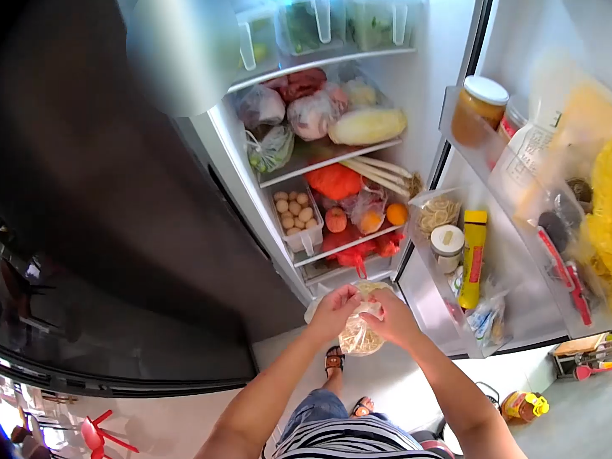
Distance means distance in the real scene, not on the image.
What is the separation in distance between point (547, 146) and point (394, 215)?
70.0 centimetres

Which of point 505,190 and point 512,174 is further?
point 505,190

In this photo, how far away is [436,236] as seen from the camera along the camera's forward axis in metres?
0.560

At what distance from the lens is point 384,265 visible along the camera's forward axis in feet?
4.356

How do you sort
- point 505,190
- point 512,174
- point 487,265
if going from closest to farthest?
point 512,174, point 505,190, point 487,265

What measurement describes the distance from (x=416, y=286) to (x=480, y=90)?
3.566ft

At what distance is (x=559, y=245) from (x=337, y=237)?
0.829m

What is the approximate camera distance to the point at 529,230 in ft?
0.799

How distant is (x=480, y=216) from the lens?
475 millimetres

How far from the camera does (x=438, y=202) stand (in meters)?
0.583

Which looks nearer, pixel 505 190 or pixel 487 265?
pixel 505 190

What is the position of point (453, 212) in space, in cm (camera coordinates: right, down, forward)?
(35.8, -4.3, 56.1)

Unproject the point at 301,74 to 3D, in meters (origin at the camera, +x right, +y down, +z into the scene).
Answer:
(-0.028, -0.415, 0.610)

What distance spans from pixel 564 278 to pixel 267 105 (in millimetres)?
727

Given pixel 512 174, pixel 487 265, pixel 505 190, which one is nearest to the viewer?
pixel 512 174

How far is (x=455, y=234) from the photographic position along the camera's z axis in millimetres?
542

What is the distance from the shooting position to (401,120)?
616 millimetres

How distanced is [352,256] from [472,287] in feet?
1.849

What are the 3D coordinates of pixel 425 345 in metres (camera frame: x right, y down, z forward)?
(0.203, 0.206, 0.385)

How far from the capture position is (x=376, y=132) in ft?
2.158

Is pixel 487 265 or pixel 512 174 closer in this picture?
pixel 512 174

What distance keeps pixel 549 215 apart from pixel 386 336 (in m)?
0.352

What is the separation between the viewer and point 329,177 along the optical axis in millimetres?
836
